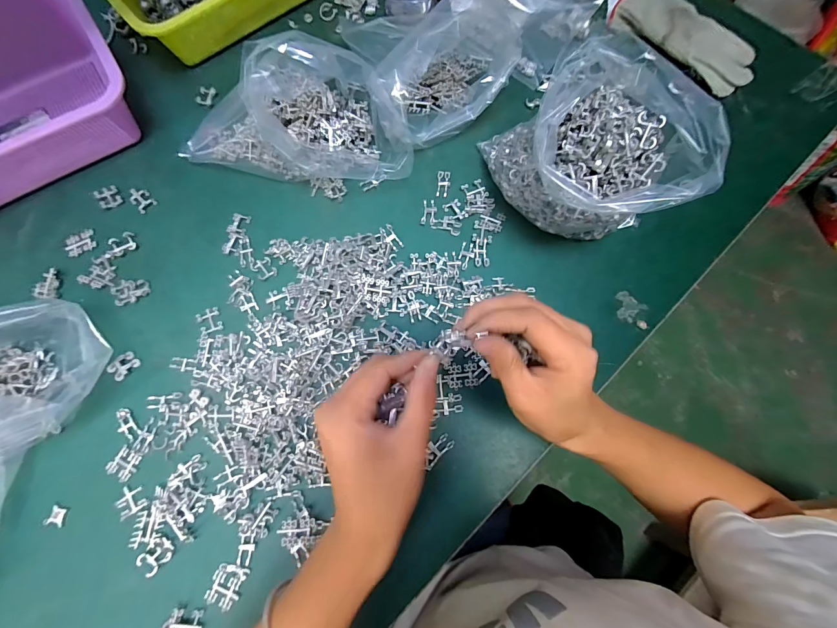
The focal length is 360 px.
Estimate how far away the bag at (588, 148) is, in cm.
35.2
